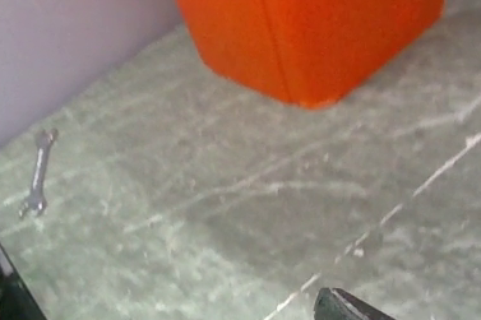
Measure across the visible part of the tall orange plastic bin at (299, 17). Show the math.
Actual span ≈ 29.9 cm
Edge pixels: (184, 17), (438, 17)
Span in pixels = 438 - 184 = 254 px
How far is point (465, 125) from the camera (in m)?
0.533
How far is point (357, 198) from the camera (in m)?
0.520
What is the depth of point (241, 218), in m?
0.555
